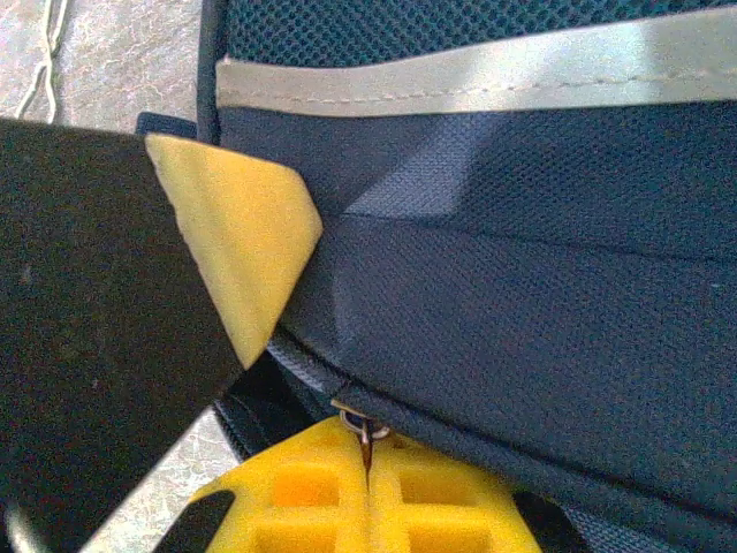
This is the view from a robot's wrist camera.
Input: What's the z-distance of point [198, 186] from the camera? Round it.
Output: about 6 centimeters
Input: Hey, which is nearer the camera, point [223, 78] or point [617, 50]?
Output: point [617, 50]
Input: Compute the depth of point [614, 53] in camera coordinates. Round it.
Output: about 6 centimeters
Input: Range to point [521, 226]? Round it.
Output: about 7 centimeters
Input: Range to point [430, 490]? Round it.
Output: about 7 centimeters
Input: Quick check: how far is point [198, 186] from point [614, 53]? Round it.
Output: about 6 centimeters
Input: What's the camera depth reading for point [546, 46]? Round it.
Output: about 7 centimeters
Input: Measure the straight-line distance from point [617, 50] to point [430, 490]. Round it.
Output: about 7 centimeters
